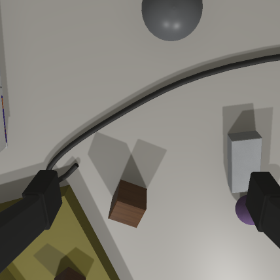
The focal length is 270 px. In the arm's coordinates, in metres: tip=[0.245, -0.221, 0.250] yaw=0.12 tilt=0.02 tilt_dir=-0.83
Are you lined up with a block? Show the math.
Block: at (128, 203)
Spot straight below the gripper: (152, 97)
Error right in the image ≈ -0.029 m
Error up in the image ≈ -0.122 m
Image right, in the arm's axes = (cos(yaw), sin(yaw)) = (cos(0.12), sin(0.12)) = (0.993, 0.120)
Image up, in the arm's axes = (-sin(yaw), cos(yaw)) = (-0.120, 0.993)
Move = error right * image right + error up * image up = -0.029 * (0.993, 0.120) + (-0.122) * (-0.120, 0.993) = (-0.014, -0.125) m
New position = tip + move = (0.245, -0.221) + (-0.014, -0.125) = (0.231, -0.346) m
Distance to move = sqrt((-0.014)^2 + (-0.125)^2) = 0.126 m
Lined up (within 0.02 m)? 0.126 >= 0.02, so no
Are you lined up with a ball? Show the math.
Ball: at (171, 10)
Spot straight below the gripper: (152, 97)
Error right in the image ≈ 0.016 m
Error up in the image ≈ 0.090 m
Image right, in the arm's axes = (cos(yaw), sin(yaw)) = (cos(0.12), sin(0.12)) = (0.993, 0.120)
Image up, in the arm's axes = (-sin(yaw), cos(yaw)) = (-0.120, 0.993)
Move = error right * image right + error up * image up = 0.016 * (0.993, 0.120) + 0.090 * (-0.120, 0.993) = (0.005, 0.091) m
New position = tip + move = (0.245, -0.221) + (0.005, 0.091) = (0.250, -0.130) m
Distance to move = sqrt(0.005^2 + 0.091^2) = 0.091 m
Lined up (within 0.02 m)? 0.091 >= 0.02, so no
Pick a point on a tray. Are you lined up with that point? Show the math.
Tray: at (53, 253)
Spot straight below the gripper: (152, 97)
Error right in the image ≈ -0.153 m
Error up in the image ≈ -0.252 m
Image right, in the arm's axes = (cos(yaw), sin(yaw)) = (cos(0.12), sin(0.12)) = (0.993, 0.120)
Image up, in the arm's axes = (-sin(yaw), cos(yaw)) = (-0.120, 0.993)
Move = error right * image right + error up * image up = -0.153 * (0.993, 0.120) + (-0.252) * (-0.120, 0.993) = (-0.122, -0.269) m
New position = tip + move = (0.245, -0.221) + (-0.122, -0.269) = (0.123, -0.490) m
Distance to move = sqrt((-0.122)^2 + (-0.269)^2) = 0.295 m
Lined up (within 0.02 m)? 0.295 >= 0.02, so no
